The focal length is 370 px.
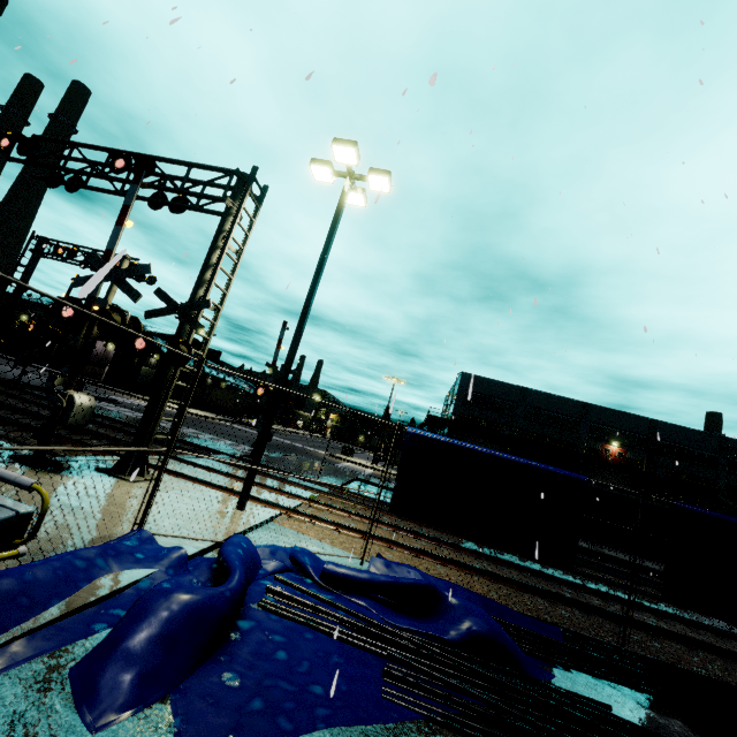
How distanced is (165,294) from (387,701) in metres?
9.74

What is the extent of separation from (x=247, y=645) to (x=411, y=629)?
8.02 ft

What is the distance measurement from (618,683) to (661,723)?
57 centimetres

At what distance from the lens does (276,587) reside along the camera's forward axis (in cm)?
558

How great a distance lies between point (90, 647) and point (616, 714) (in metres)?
6.68

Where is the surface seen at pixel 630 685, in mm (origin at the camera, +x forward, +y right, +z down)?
(5648, 4016, 4863)

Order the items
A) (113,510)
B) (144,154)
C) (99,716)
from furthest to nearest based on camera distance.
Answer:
(144,154) → (113,510) → (99,716)

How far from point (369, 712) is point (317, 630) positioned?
1.27 m

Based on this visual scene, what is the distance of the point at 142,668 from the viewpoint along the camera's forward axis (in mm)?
3268

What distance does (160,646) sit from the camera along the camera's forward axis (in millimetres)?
3467

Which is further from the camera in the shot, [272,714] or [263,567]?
[263,567]

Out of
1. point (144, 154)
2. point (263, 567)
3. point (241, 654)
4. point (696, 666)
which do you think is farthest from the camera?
point (144, 154)

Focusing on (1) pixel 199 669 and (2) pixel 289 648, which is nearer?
(1) pixel 199 669

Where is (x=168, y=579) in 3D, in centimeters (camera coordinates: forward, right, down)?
(491, -266, 282)

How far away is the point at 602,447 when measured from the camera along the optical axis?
153 ft

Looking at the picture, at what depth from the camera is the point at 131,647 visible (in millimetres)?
3352

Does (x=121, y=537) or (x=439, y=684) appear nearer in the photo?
(x=439, y=684)

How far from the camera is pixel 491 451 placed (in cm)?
822

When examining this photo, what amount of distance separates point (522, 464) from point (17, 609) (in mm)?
8068

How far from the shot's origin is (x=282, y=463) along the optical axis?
20.3 metres

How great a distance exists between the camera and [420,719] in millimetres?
3928

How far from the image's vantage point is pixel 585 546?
891 inches

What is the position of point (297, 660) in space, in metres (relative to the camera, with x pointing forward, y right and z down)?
(4.19, -0.81, 3.32)
